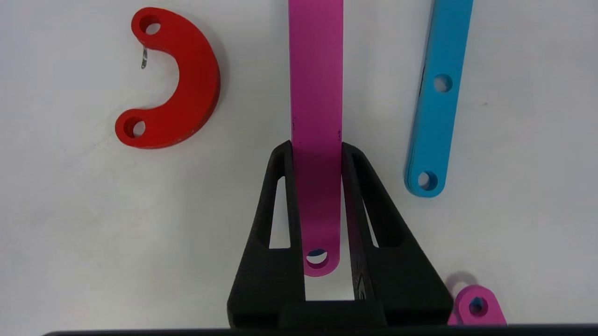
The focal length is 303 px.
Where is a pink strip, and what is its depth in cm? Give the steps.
Position in the image: (316, 94)
Edge pixels: (291, 138), (341, 138)
Apparent size = 341 − 291 = 50 px
Real size ≈ 1.9 cm
Depth = focal length × real size ÷ apparent size = 303 × 1.9 ÷ 50 = 11.5 cm
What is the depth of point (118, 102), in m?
0.15
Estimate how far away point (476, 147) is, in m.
0.16
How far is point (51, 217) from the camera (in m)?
0.14
